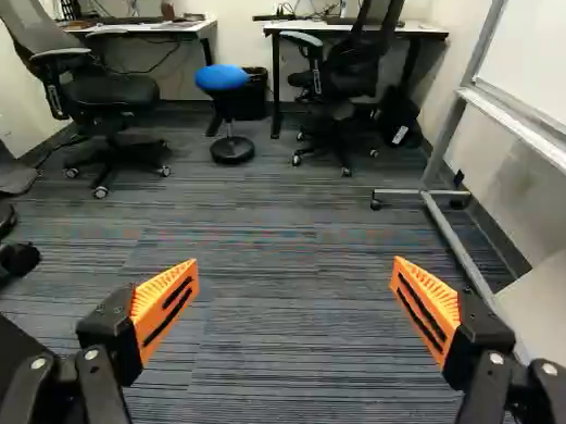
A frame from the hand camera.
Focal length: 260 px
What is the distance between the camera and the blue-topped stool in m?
1.44 metres
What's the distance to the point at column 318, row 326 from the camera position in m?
0.99 metres
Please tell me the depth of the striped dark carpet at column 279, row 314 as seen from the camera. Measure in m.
1.02 metres
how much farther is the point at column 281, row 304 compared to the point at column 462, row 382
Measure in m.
0.94 metres
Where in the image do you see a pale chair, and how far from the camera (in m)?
Pale chair not found
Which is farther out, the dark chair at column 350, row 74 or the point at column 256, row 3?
The point at column 256, row 3
